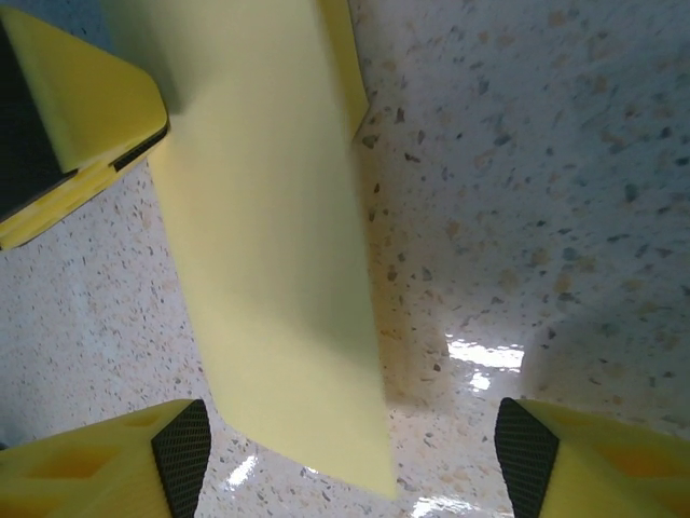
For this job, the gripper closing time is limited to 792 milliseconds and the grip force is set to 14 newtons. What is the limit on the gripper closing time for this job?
The gripper closing time is limited to 792 milliseconds.

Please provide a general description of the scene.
A long, flat, pale yellow piece of material extends over a speckled, glossy surface. A yellow and black object is at the upper left, and two yellow gripper fingers with dark textured pads appear at the lower corners. Bright reflections are visible on the surface near the bottom.

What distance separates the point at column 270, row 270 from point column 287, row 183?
approx 2.8 cm

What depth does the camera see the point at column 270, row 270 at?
12.9 cm, roughly.

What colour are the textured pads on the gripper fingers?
The textured pads are black.

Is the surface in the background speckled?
Yes, it is speckled.

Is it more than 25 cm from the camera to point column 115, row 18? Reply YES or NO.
NO

